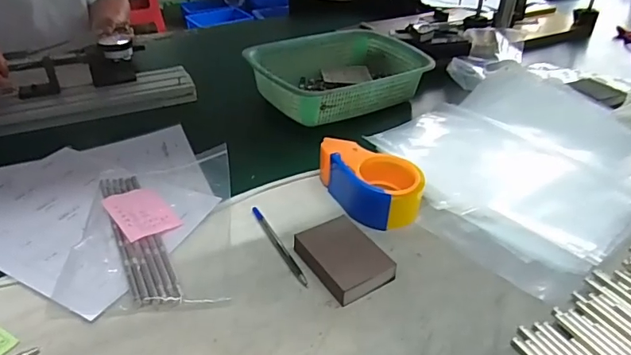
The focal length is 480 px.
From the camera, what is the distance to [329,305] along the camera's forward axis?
0.483 meters

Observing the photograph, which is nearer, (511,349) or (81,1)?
(511,349)

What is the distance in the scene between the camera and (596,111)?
768 millimetres

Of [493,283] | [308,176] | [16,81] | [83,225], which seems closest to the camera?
[493,283]

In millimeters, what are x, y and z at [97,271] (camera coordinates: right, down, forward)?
(-232, 99, 508)

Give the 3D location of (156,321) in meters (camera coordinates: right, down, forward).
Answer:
(-0.153, 0.139, 0.463)

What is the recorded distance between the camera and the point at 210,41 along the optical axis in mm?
1296

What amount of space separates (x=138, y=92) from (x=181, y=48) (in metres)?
0.420

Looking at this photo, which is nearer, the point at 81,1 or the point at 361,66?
the point at 361,66

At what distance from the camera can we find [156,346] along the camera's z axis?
1.438 ft

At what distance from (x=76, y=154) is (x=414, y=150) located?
53.7 cm

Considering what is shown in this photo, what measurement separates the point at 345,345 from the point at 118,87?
2.150ft

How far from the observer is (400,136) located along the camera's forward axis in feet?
2.759

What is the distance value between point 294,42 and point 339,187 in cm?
38.6

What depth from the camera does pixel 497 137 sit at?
0.764m

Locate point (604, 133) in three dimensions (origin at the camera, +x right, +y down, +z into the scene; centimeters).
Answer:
(45.0, -6.9, 74.5)

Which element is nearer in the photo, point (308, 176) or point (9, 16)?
point (308, 176)

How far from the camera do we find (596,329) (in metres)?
0.452

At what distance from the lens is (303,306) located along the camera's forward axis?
0.481 metres

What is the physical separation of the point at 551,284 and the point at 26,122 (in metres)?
0.752

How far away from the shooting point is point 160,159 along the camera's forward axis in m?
0.708

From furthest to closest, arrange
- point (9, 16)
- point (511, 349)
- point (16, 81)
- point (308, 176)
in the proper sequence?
1. point (9, 16)
2. point (16, 81)
3. point (308, 176)
4. point (511, 349)

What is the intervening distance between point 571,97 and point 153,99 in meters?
0.714
